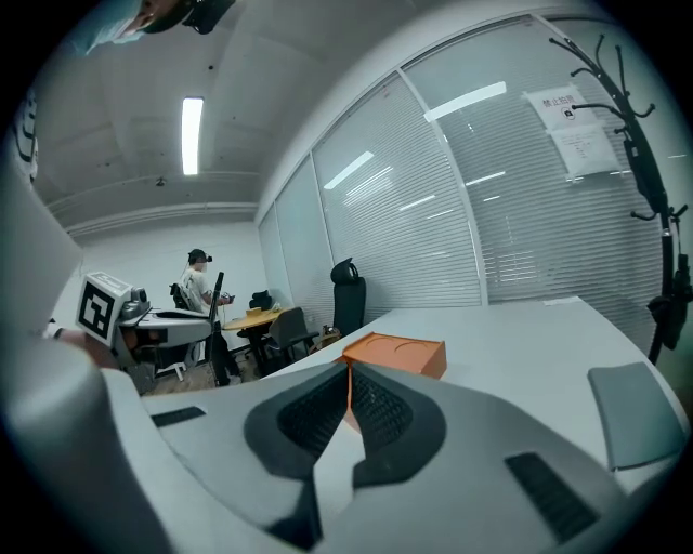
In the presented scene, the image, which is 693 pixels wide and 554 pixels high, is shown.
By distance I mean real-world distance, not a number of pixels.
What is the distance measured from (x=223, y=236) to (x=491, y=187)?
151.54 inches

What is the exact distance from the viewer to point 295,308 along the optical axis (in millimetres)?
1740

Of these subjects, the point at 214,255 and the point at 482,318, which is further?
the point at 214,255

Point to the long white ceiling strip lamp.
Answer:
(193, 134)

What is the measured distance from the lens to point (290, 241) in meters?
2.020

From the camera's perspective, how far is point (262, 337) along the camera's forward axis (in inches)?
90.38

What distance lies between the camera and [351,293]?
1064 mm

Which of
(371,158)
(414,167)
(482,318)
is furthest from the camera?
(371,158)

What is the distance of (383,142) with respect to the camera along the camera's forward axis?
895 millimetres

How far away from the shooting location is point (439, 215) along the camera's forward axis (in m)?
0.781

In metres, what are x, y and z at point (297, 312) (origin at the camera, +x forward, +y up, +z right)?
(1.760, -0.354, -0.583)

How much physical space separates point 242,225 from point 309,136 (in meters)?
2.377

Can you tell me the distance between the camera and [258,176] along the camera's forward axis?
2.681m

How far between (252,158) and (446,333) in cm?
389.5

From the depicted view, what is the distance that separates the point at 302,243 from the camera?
1805 millimetres

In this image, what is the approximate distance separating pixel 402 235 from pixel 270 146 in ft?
9.459

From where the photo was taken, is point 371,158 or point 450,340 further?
point 371,158

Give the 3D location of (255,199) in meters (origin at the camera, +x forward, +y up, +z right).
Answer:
(2.919, 1.681, -1.959)
